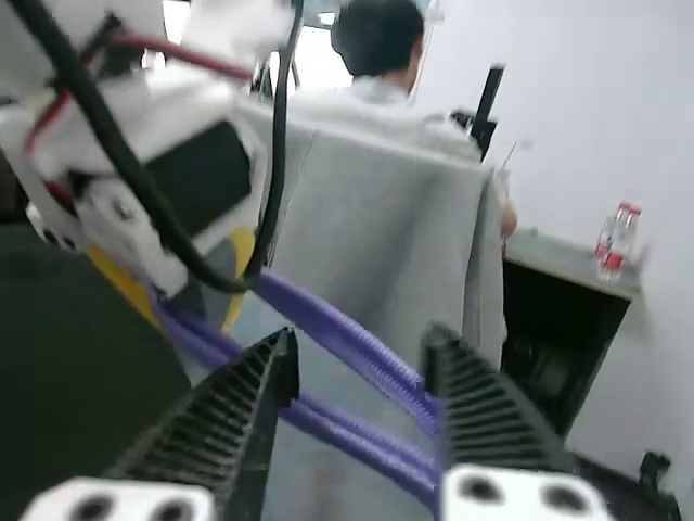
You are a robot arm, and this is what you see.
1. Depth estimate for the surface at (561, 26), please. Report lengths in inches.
Estimated at 62.8 in.
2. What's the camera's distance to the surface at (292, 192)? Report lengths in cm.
About 62.7 cm from the camera.
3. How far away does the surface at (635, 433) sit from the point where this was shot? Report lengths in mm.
That's 1489 mm.
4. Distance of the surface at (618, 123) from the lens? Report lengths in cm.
Estimated at 154.3 cm.
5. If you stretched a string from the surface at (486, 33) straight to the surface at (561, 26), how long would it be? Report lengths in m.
Looks like 0.240 m.
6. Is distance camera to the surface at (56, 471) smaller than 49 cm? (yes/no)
yes
